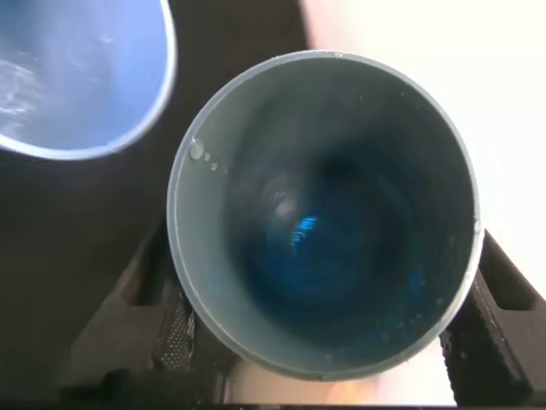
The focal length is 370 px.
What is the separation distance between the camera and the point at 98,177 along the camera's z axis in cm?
21.8

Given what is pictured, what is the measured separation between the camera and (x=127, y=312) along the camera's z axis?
7.7 cm

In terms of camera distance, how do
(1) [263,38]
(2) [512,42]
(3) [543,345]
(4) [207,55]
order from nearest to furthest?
(3) [543,345] < (4) [207,55] < (1) [263,38] < (2) [512,42]

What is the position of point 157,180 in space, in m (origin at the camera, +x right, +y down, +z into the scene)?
(-0.077, -0.016, 0.250)

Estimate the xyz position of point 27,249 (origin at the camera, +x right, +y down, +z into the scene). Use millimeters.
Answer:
(-126, 23, 193)

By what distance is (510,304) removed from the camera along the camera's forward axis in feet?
0.262

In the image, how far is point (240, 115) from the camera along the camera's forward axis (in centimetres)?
8.7

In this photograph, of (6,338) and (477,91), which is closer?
(6,338)

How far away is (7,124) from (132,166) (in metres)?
0.080

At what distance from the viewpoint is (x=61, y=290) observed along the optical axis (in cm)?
20.9

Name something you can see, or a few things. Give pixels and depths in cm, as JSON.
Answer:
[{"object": "light periwinkle cup", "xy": [50, 68], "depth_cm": 16.8}, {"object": "pale teal cup", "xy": [322, 216], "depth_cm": 13.3}]

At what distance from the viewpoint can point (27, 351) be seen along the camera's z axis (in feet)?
0.648

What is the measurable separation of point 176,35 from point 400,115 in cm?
20.8

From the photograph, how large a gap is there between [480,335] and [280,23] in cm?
32.5

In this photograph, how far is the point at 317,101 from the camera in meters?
0.093

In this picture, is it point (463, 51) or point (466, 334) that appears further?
point (463, 51)

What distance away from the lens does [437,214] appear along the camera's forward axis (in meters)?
0.089

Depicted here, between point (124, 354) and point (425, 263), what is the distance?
71 millimetres
